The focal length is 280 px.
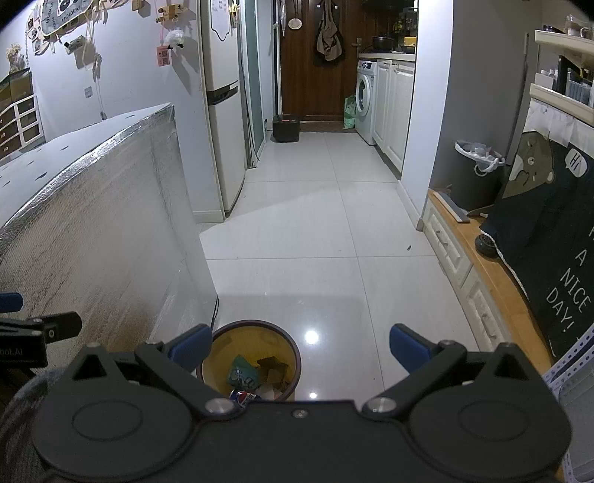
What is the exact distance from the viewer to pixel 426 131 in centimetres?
120.7

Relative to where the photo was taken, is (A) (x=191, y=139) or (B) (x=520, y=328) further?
(A) (x=191, y=139)

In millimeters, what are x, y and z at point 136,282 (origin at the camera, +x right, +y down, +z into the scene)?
(-334, 49, 480)

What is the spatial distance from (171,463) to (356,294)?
1084mm

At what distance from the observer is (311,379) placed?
2.680 feet

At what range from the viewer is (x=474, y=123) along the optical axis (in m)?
0.976

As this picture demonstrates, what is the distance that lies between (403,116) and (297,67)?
5.666ft

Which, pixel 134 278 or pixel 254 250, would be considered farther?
pixel 254 250

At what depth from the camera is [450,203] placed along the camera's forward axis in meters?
1.122

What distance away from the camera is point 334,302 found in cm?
105.8

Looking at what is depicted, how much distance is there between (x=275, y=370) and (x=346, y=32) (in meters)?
3.253

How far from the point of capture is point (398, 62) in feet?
4.654

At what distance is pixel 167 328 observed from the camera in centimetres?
59.9

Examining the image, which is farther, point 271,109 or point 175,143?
point 271,109

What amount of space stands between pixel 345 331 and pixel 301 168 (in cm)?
140.9

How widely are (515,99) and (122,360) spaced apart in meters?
1.444

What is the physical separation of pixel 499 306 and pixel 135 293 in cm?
101.0

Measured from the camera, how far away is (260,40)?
210.0 centimetres

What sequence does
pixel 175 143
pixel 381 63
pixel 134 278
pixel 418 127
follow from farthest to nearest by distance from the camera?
pixel 381 63
pixel 418 127
pixel 175 143
pixel 134 278

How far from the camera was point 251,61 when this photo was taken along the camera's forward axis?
1.611 meters

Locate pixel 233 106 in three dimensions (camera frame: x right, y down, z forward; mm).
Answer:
(-406, -876, 1392)

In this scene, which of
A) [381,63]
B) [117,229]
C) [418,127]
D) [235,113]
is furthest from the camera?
[381,63]

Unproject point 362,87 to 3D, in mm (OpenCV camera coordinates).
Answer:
(567, -1643, 2252)
